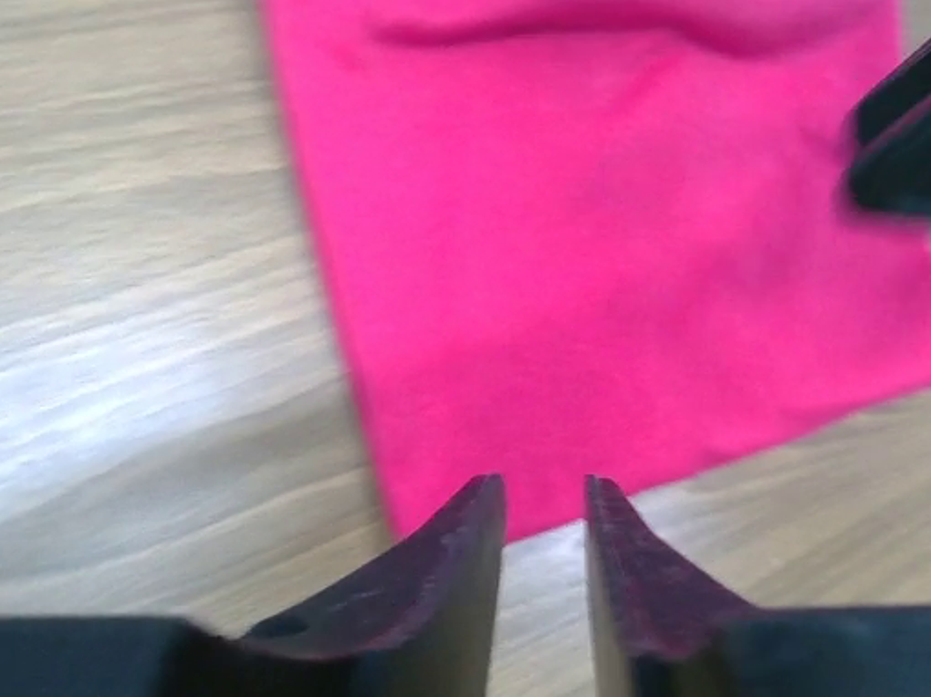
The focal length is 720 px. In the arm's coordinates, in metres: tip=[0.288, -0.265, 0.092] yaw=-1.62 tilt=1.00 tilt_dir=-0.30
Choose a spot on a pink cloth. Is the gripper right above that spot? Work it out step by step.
Pink cloth: pixel (599, 265)
Where the gripper would land: (462, 478)
Gap right in the picture ≈ 0.044 m
Gap up in the picture ≈ 0.069 m
Picture right, in the arm's axes = (cos(yaw), sin(yaw)) = (cos(-1.62), sin(-1.62)) = (-0.049, -0.999)
Picture up, in the arm's axes = (-sin(yaw), cos(yaw)) = (0.999, -0.049)
Move = gap right * picture right + gap up * picture up = 0.044 * (-0.049, -0.999) + 0.069 * (0.999, -0.049) = (0.067, -0.047) m
New position = tip + move = (0.288, -0.265) + (0.067, -0.047) = (0.355, -0.312) m
Length of the move = sqrt(0.067^2 + (-0.047)^2) = 0.082 m
Lined up (within 0.02 m)? 0.082 >= 0.02, so no
